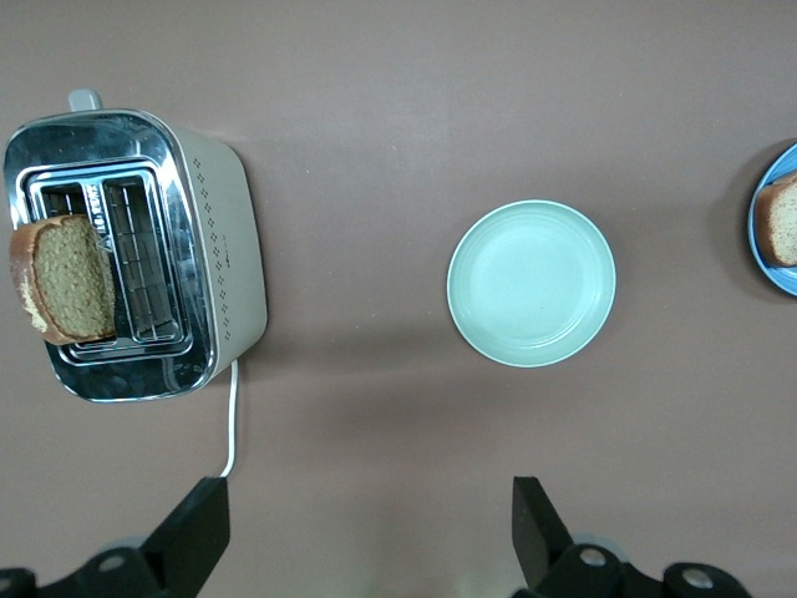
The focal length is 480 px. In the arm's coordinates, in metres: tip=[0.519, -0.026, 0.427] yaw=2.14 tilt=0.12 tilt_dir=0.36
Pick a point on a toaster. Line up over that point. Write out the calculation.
Toaster: pixel (213, 249)
Spot straight below the gripper: (402, 282)
Offset right in the picture ≈ -0.166 m
Offset up in the picture ≈ 0.058 m
Picture right, in the arm's axes = (cos(yaw), sin(yaw)) = (cos(2.14), sin(2.14)) = (-0.539, 0.842)
Picture up, in the arm's axes = (-sin(yaw), cos(yaw)) = (-0.842, -0.539)
Move = offset right × picture right + offset up × picture up = -0.166 × (-0.539, 0.842) + 0.058 × (-0.842, -0.539) = (0.041, -0.171) m
Goal = tip + move = (0.519, -0.026) + (0.041, -0.171) = (0.560, -0.197) m
Distance to move = √(0.041² + (-0.171)²) = 0.176 m
Lined up before the move (within 0.02 m)? 0.176 ≥ 0.02, so no
